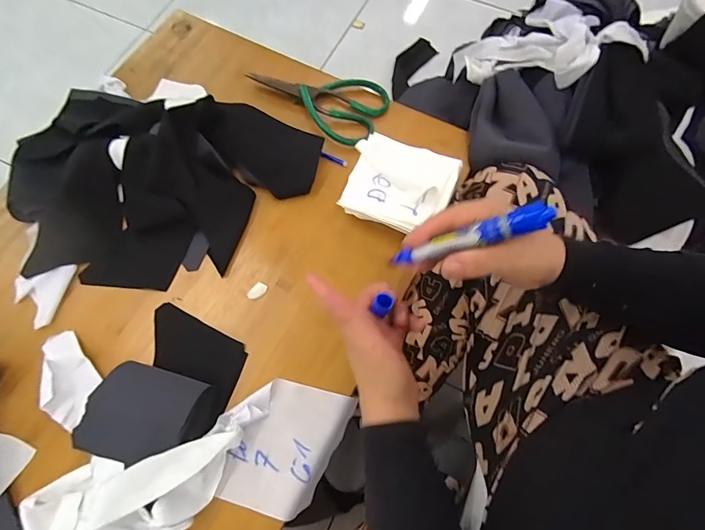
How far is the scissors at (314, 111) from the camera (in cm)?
51.8
